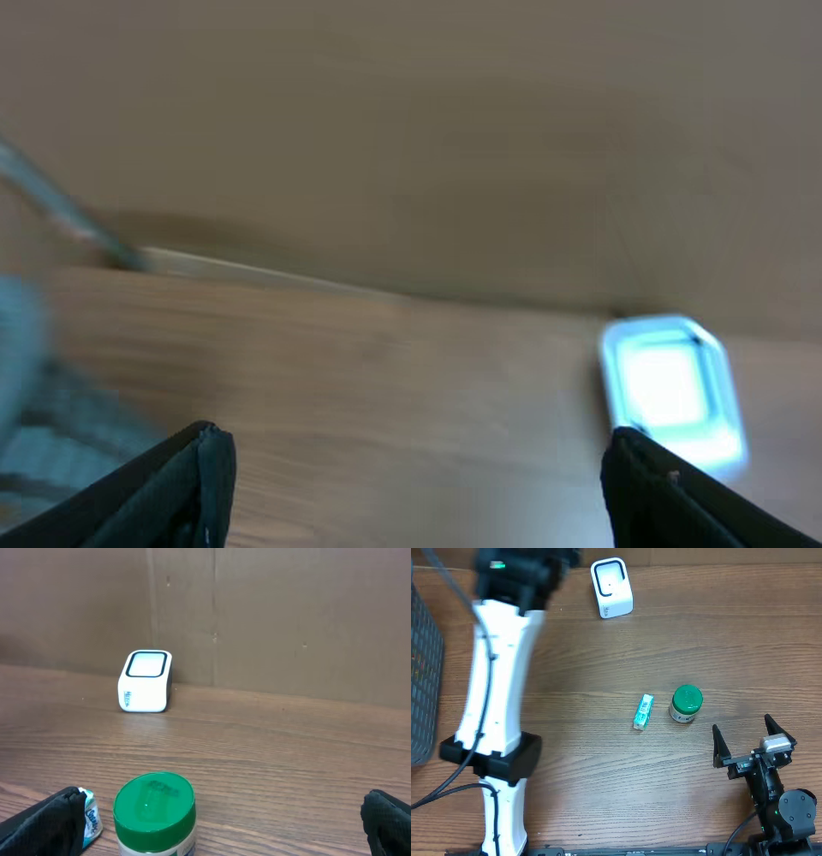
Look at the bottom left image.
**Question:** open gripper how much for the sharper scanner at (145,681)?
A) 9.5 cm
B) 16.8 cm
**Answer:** A

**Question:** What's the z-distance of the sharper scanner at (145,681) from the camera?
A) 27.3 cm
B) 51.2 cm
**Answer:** B

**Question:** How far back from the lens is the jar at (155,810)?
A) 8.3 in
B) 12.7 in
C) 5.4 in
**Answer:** A

